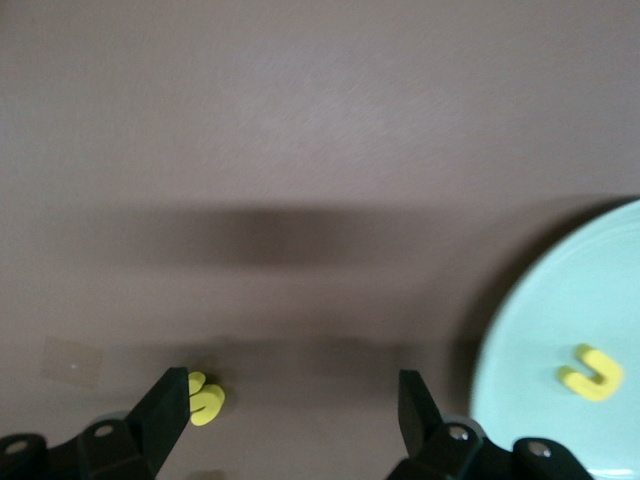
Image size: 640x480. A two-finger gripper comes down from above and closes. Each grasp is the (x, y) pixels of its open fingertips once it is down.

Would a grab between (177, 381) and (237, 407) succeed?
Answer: Yes

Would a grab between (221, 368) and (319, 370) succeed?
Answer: No

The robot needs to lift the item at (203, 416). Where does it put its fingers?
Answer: [[176, 396], [245, 394]]

